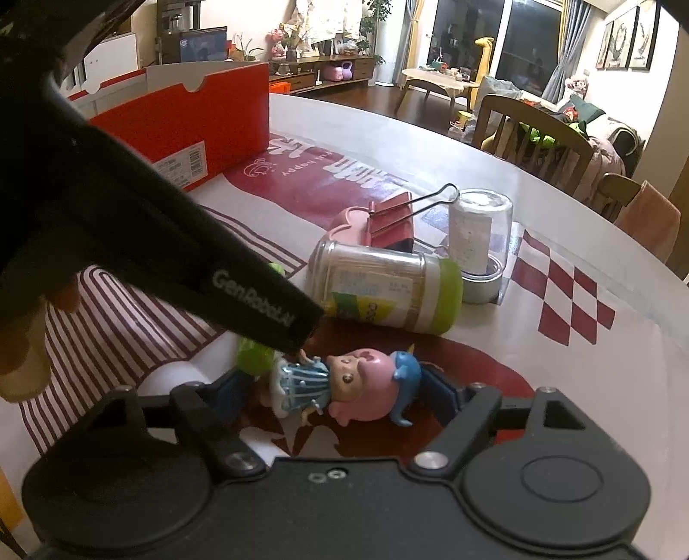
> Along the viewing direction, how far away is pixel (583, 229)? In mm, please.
about 316 mm
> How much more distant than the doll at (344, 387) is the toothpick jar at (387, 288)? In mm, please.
about 40 mm
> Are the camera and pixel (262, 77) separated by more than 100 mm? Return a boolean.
true
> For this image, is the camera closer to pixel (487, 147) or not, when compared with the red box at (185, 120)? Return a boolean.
false
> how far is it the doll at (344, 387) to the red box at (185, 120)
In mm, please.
about 257 mm
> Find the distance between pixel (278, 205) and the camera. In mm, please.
about 268 mm
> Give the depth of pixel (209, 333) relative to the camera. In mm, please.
about 175 mm
